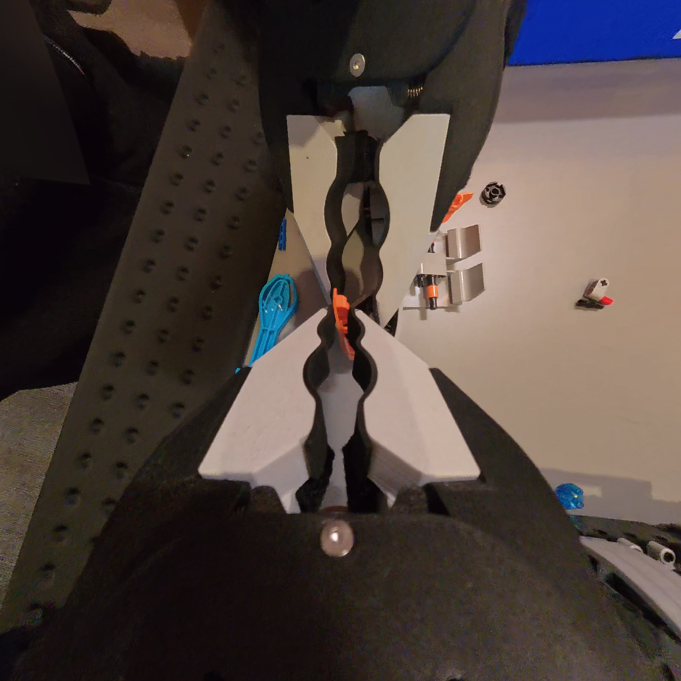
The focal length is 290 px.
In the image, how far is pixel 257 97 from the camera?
8.21 inches

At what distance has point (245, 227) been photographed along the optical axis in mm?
198

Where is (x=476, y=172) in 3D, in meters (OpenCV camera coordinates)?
(0.106, -0.130, 0.221)

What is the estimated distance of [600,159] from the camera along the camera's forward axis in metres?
0.221

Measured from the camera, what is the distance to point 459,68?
3.69 inches

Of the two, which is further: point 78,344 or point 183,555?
point 78,344

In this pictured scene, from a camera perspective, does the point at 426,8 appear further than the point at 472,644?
Yes

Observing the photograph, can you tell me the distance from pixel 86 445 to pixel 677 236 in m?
0.434

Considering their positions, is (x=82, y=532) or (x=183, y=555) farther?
(x=82, y=532)

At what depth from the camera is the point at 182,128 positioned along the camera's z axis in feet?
0.676

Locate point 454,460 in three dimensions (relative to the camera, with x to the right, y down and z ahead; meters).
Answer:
(0.026, 0.028, 0.067)

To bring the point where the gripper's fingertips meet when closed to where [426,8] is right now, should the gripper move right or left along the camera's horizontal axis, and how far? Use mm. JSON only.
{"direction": "right", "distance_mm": 26}

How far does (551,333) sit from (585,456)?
85mm

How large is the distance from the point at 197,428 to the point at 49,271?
215mm

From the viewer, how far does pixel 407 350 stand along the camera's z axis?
0.337ft

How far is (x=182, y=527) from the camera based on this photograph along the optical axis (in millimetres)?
54

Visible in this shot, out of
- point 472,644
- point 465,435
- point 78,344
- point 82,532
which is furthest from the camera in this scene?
point 78,344

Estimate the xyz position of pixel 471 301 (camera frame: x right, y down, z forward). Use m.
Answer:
(0.095, -0.029, 0.209)

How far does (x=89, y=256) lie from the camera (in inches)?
8.46

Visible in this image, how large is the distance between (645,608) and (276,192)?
0.290 m

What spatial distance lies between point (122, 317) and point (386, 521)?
21.1cm

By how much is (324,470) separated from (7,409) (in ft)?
4.199

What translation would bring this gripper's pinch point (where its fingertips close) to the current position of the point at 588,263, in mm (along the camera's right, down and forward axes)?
(182, -42, 58)

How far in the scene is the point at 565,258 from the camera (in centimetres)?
21.2

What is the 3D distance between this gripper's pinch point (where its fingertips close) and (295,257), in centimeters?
8.6

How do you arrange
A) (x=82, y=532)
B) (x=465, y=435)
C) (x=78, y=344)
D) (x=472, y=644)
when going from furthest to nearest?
(x=78, y=344) > (x=82, y=532) > (x=465, y=435) > (x=472, y=644)

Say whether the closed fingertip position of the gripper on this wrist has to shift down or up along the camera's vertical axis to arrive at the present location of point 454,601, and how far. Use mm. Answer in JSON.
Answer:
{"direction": "down", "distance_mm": 54}
